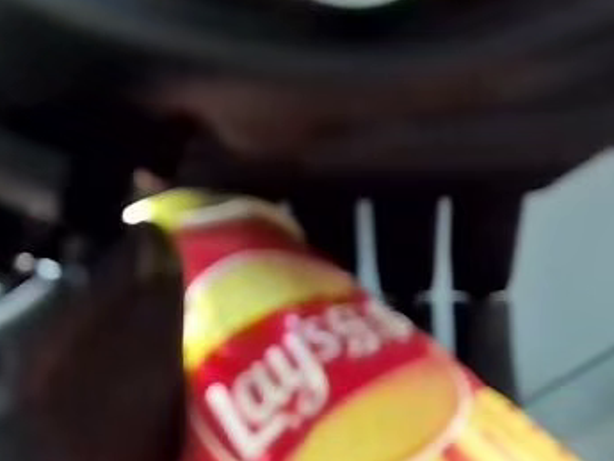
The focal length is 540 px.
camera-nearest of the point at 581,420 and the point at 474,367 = the point at 474,367
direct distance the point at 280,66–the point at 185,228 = 4.3cm
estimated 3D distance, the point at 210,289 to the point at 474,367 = 6.0cm
